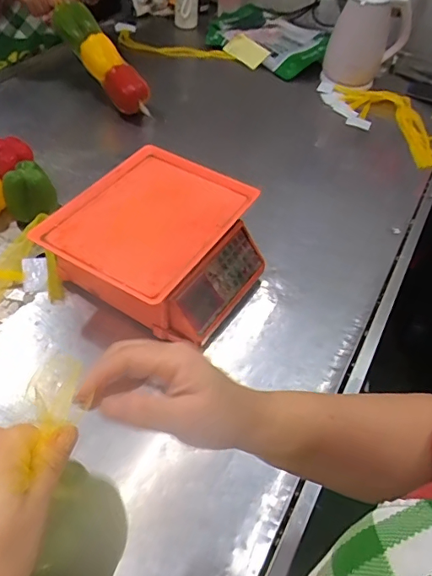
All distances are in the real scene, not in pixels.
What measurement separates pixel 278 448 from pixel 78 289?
20.70 inches

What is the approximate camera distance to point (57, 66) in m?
1.396

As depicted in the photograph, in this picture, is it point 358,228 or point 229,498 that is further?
point 358,228

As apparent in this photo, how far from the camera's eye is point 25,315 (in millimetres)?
756

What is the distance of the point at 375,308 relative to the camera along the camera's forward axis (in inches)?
31.26

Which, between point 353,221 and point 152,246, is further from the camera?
point 353,221

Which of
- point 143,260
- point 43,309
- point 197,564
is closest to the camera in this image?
point 197,564

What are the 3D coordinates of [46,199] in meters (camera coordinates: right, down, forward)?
(-0.310, -0.162, 0.874)

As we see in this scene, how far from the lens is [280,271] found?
0.839 meters

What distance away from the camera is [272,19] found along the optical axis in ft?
4.545

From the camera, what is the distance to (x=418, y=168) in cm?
106.3

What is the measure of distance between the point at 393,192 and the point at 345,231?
0.137m

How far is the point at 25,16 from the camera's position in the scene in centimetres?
121.6

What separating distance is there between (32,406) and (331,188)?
2.667 ft

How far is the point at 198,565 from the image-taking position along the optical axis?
0.544 meters

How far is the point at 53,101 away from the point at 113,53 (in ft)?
0.873

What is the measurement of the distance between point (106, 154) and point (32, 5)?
43.9 cm

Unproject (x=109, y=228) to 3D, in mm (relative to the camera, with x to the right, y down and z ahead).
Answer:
(-162, -89, 722)

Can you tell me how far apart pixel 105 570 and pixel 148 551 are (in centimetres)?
24.8

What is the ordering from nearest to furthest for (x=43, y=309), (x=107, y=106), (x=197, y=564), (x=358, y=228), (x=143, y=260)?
(x=197, y=564)
(x=143, y=260)
(x=43, y=309)
(x=358, y=228)
(x=107, y=106)

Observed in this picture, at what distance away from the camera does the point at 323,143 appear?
3.758 ft

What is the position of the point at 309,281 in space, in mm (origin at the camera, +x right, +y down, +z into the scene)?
(162, -12, 825)

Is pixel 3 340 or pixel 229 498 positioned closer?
pixel 229 498
